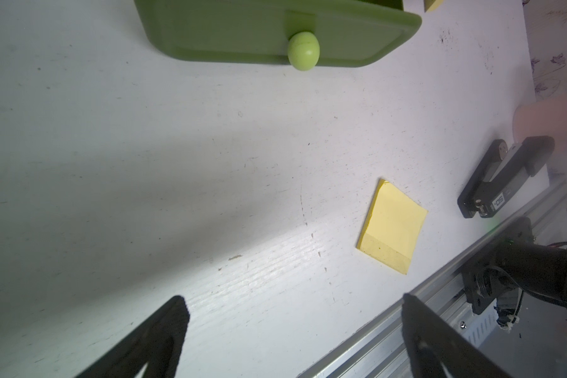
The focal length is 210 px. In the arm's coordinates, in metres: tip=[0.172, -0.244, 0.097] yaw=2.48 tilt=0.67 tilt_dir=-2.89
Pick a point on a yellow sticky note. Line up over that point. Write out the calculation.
Yellow sticky note: at (395, 217)
Going straight down, the gripper lands at: (252, 257)
Error right in the image ≈ 0.162 m
Error up in the image ≈ 0.023 m
Image right, in the arm's axes = (cos(yaw), sin(yaw)) = (cos(2.48), sin(2.48)) = (-0.789, 0.614)
Image up, in the arm's axes = (-sin(yaw), cos(yaw)) = (-0.614, -0.789)
Move = error right × image right + error up × image up = 0.162 × (-0.789, 0.614) + 0.023 × (-0.614, -0.789) = (-0.142, 0.081) m
Goal = tip + move = (0.172, -0.244) + (-0.142, 0.081) = (0.030, -0.163) m
Length of the move = √((-0.142)² + 0.081²) = 0.163 m
Already lined up (within 0.02 m)? 0.163 ≥ 0.02, so no
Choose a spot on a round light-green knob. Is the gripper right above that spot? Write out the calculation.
Round light-green knob: at (303, 46)
Going straight down, the gripper lands at: (252, 257)
Error right in the image ≈ 0.024 m
Error up in the image ≈ 0.145 m
Image right, in the arm's axes = (cos(yaw), sin(yaw)) = (cos(2.48), sin(2.48)) = (-0.789, 0.614)
Image up, in the arm's axes = (-sin(yaw), cos(yaw)) = (-0.614, -0.789)
Move = error right × image right + error up × image up = 0.024 × (-0.789, 0.614) + 0.145 × (-0.614, -0.789) = (-0.108, -0.100) m
Goal = tip + move = (0.172, -0.244) + (-0.108, -0.100) = (0.064, -0.344) m
Length of the move = √((-0.108)² + (-0.100)²) = 0.147 m
Lined up (within 0.02 m)? 0.147 ≥ 0.02, so no
